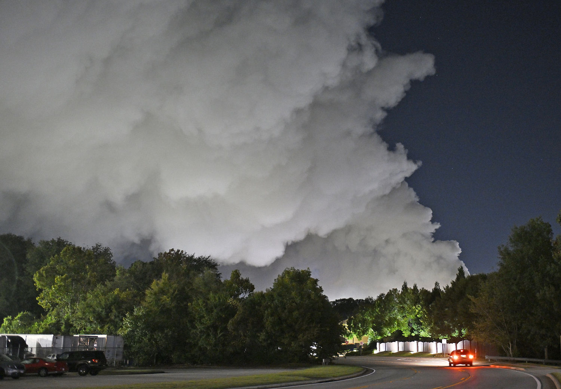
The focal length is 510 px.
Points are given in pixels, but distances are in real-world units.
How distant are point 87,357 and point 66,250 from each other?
34.9m

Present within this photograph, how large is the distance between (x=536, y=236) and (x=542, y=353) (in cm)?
1342

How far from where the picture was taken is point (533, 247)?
55.2 meters

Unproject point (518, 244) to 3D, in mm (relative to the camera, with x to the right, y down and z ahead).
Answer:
(26538, 5608, 56531)

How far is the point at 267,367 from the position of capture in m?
50.7

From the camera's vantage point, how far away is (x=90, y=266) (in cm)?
7144

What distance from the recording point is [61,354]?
3991cm

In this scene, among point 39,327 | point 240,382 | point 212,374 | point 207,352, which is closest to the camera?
point 240,382

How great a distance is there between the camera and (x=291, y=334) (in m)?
53.8

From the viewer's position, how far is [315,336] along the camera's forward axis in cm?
5297

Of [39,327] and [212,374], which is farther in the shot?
[39,327]

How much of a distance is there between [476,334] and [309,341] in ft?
68.8

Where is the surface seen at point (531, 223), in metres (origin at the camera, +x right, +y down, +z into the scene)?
(27.97, 3.27, 56.56)

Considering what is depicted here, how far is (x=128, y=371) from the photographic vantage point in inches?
1638

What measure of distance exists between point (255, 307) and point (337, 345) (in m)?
9.80

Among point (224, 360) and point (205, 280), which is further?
point (205, 280)

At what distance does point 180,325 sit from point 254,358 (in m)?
8.70

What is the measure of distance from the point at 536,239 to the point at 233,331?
113 feet

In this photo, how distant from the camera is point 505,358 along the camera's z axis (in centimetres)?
5438

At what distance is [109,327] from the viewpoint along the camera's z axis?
56.6 metres

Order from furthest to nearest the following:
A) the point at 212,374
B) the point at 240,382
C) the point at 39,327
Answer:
the point at 39,327, the point at 212,374, the point at 240,382

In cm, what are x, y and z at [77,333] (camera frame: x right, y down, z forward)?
(-2410, 1653, 6034)

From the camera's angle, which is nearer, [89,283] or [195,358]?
[195,358]
